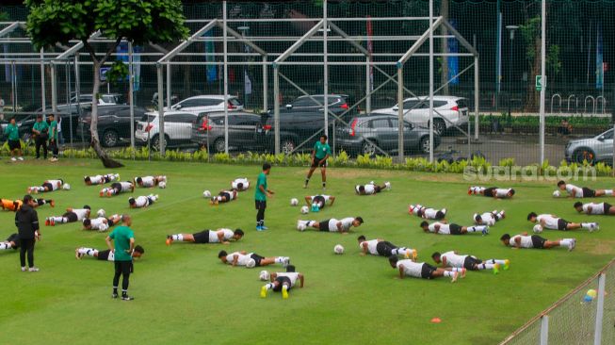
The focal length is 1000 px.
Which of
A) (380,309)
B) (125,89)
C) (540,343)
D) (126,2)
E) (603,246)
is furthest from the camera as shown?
(125,89)

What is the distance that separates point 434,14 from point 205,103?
12.9 metres

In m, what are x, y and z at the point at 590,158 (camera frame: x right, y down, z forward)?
(9.59, -0.46, 33.81)

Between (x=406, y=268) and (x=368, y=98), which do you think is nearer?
(x=406, y=268)

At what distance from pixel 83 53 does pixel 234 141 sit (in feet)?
29.0

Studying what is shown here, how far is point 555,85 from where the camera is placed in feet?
117

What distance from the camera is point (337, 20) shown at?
38.3 meters

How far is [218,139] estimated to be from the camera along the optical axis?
3850 cm

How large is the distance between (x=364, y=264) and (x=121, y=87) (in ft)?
89.1

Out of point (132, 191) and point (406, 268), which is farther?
point (132, 191)

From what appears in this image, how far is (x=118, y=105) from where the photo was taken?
41.9m

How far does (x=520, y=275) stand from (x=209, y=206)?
10823mm

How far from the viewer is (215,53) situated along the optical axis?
40594 millimetres

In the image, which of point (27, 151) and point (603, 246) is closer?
point (603, 246)

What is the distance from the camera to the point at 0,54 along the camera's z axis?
137 feet

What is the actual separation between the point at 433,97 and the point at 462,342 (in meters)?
22.4

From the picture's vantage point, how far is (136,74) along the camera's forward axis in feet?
132

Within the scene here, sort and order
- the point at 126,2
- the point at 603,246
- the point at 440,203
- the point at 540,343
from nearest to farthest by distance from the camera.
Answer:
the point at 540,343
the point at 603,246
the point at 440,203
the point at 126,2

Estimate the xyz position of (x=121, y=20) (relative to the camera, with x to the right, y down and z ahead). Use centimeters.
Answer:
(-622, -507, 3331)

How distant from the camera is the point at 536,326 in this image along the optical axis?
38.5ft

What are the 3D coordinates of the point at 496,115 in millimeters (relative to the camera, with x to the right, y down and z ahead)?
(6904, -2078, 36438)

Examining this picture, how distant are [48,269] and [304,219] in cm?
744

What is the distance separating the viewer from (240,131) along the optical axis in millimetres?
38125
